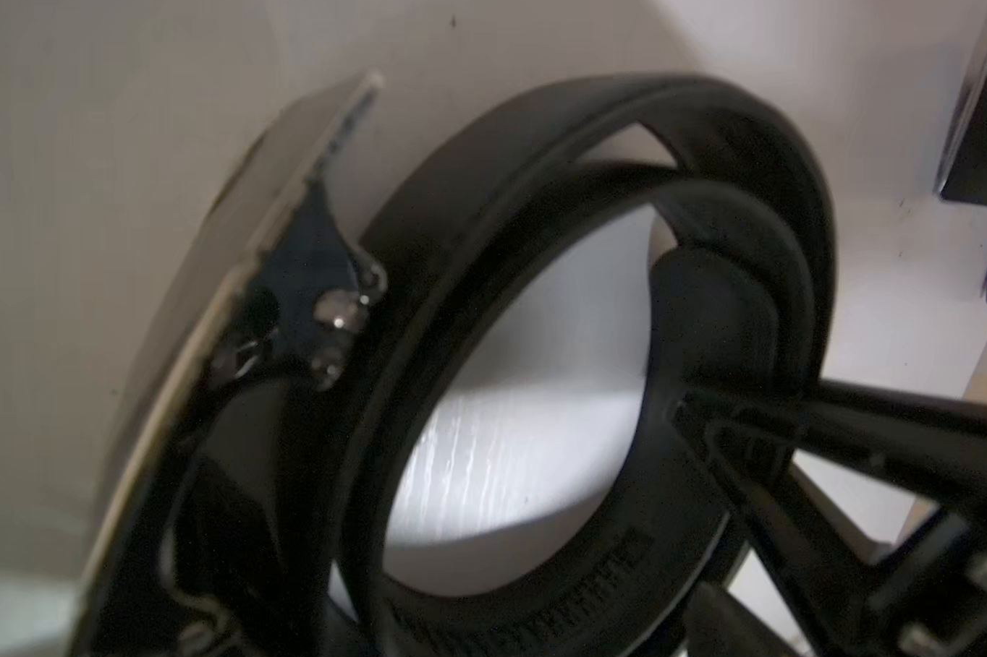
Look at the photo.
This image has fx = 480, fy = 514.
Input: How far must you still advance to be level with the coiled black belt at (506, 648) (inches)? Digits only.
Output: 0.8
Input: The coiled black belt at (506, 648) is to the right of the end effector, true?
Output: yes
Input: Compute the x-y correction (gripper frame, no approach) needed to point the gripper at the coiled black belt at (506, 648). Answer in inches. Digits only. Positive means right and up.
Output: [0.6, -1.8]
